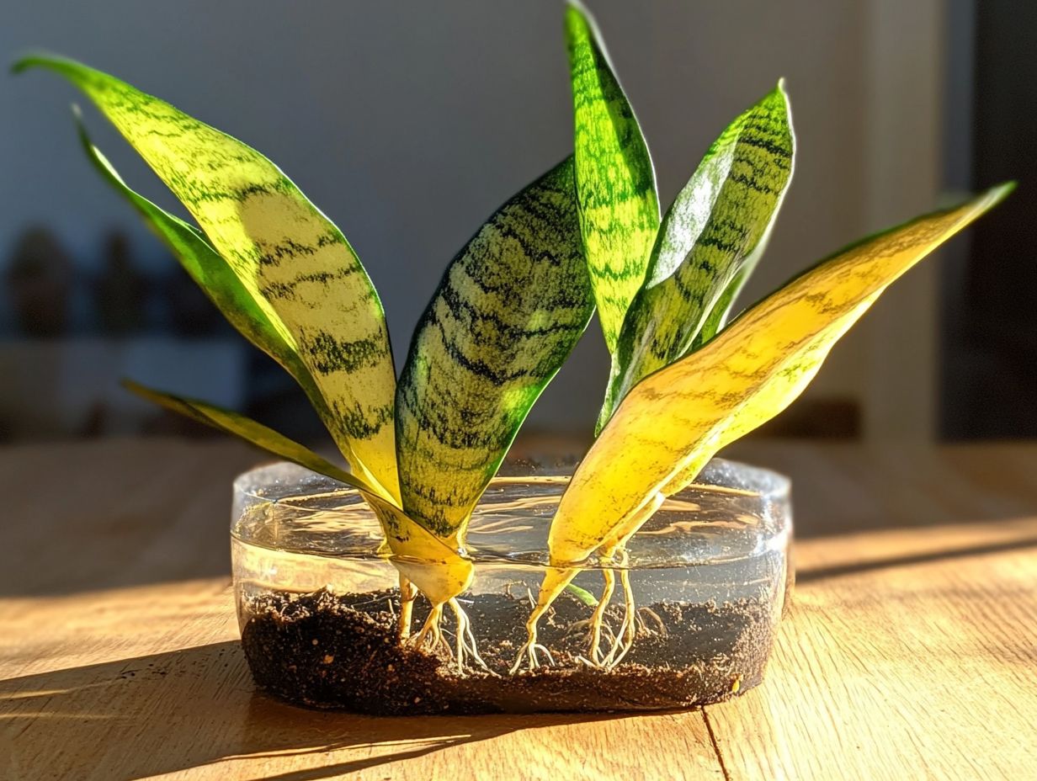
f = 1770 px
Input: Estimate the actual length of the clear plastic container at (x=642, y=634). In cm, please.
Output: About 20.3 cm.
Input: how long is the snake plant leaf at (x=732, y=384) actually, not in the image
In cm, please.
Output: About 19.2 cm.
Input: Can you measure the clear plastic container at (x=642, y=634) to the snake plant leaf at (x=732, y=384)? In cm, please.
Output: About 11.4 cm.
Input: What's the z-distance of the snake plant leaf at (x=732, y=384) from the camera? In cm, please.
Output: About 57.9 cm.
